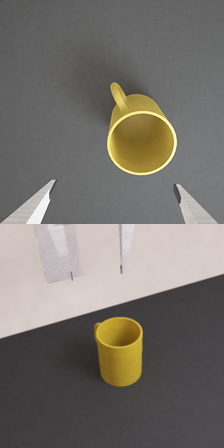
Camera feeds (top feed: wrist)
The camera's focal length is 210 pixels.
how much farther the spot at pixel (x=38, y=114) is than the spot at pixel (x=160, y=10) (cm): 5.6
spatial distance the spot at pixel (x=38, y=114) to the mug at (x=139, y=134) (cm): 18.3
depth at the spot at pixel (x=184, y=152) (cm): 38.3
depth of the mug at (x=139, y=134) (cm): 37.3
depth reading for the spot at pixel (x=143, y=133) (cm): 37.2
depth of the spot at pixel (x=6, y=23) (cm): 33.8
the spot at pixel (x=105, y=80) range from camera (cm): 35.4
